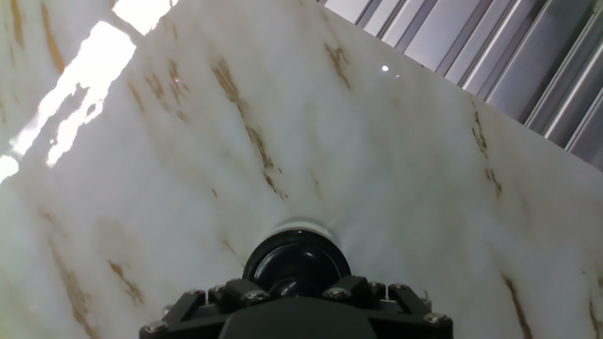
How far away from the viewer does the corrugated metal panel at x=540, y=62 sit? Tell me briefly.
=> Looks like 36.6 cm.
